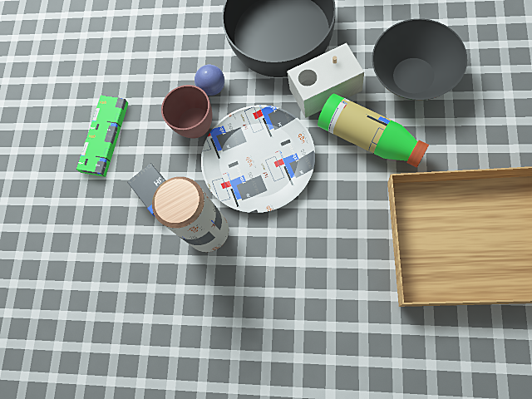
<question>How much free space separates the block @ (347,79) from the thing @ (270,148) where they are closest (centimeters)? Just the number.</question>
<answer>1</answer>
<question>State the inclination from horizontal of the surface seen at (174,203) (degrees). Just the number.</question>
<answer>0</answer>
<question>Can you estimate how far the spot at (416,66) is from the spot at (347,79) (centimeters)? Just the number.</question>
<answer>11</answer>
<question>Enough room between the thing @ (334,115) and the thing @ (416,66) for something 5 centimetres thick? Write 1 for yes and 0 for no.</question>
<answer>0</answer>
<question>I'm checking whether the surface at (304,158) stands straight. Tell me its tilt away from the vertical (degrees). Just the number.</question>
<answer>70</answer>
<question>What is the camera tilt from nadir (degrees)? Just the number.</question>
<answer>18</answer>
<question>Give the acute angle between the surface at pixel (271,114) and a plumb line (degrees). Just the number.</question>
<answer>67</answer>
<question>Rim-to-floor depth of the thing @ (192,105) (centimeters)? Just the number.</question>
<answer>4</answer>
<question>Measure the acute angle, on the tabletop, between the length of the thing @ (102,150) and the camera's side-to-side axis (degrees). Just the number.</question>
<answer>78</answer>
